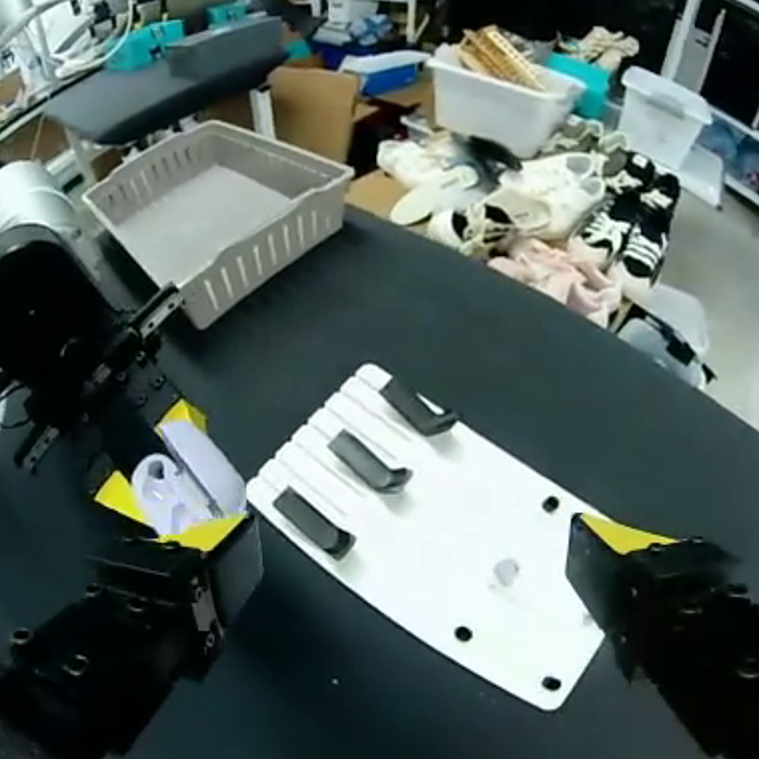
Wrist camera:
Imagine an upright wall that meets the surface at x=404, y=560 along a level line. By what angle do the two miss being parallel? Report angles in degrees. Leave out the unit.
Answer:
89
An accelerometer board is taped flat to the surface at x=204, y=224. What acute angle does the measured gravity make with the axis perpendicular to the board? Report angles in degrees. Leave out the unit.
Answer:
0
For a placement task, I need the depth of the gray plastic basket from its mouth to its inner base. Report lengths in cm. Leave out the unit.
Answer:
8
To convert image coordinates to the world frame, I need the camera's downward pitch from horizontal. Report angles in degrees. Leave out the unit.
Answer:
58
